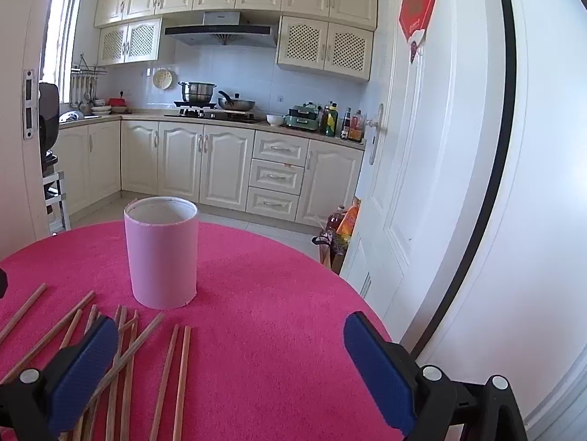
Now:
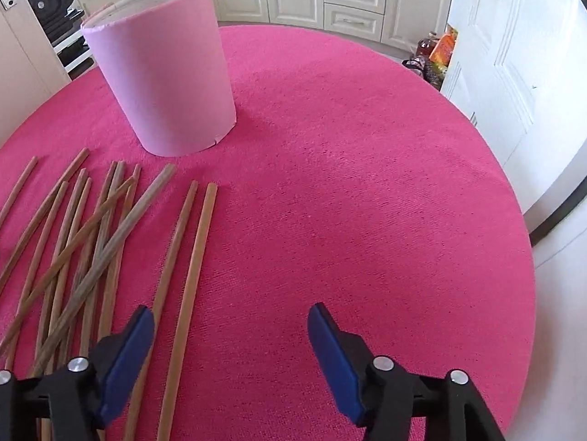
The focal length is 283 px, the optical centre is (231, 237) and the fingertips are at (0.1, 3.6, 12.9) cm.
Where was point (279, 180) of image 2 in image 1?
[226, 327]
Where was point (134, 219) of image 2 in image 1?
[141, 342]
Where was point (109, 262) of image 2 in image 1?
[125, 366]
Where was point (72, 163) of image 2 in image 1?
[84, 299]
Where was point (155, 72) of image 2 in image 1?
[165, 259]
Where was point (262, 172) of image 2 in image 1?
[216, 322]
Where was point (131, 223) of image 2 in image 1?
[138, 344]
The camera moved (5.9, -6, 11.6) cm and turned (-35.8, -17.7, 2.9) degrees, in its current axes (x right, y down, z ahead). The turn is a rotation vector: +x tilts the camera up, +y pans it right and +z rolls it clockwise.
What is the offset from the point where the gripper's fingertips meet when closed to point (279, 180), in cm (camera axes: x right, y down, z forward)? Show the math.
In image 1: (226, 327)
Lens distortion: too large to triangulate
Estimated depth: about 17.1 cm
Right of the camera = (x - centre x) * depth / focal length = (279 - 231) * 17.1 / 283 = 2.9 cm
Down from the camera = (y - centre y) * depth / focal length = (180 - 237) * 17.1 / 283 = -3.4 cm
Offset = (right, down, depth) - fingertips = (2.9, -3.4, 17.1) - (0.1, 3.6, 12.9) = (2.8, -7.0, 4.2) cm
Between the fingers? no
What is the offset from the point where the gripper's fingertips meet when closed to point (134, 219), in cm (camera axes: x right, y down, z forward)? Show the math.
In image 1: (141, 342)
Lens distortion: noticeable, but triangulation still works here
Without the rotation = (141, 342) rotated by (35.8, 17.7, -2.9) degrees = (236, 159)
Parallax in x = 236 - 134 = 102 px
Pixels from centre = 236 - 231 = 5 px
Depth = (focal length * move right - pixels from centre * move ahead) / parallax = (283 * 5.9 - 5 * 11.6) / 102 = (1669.7 - 58) / 102 = 1611.7 / 102 = 15.8 cm
Right of the camera: about -5.6 cm
Down from the camera: about -1.0 cm
Offset = (right, down, depth) - fingertips = (-5.6, -1.0, 15.8) - (0.1, 3.6, 12.9) = (-5.7, -4.6, 2.9) cm
Between the fingers? no
